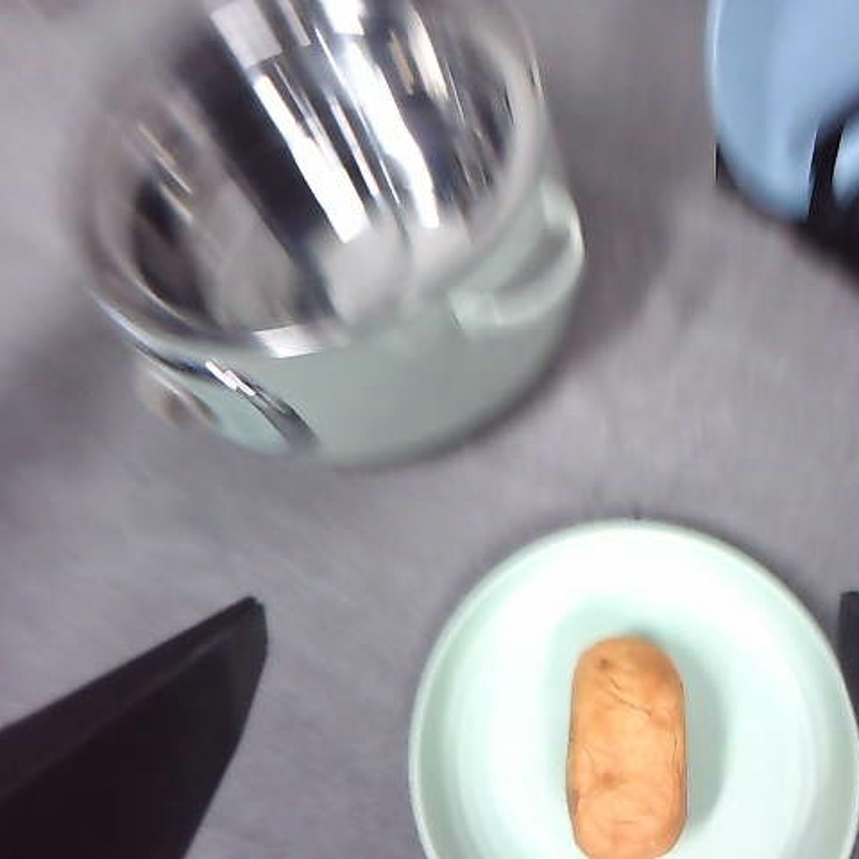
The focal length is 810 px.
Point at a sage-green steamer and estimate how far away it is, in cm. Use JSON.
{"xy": [324, 235], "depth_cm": 49.9}
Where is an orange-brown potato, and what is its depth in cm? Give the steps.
Pixel: (627, 745)
Opposite edges: (568, 747), (686, 747)
Span in the image = 686 - 568 = 118 px
Actual span ≈ 4.9 cm
Distance = focal length · actual span / span in the image = 810 · 4.9 / 118 = 33.6 cm
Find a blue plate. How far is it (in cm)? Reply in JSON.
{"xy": [824, 92], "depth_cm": 46.5}
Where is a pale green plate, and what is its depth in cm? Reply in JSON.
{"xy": [485, 718], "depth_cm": 39.1}
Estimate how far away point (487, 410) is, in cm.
43.8
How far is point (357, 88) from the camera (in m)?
0.461
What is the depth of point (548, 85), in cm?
58.9
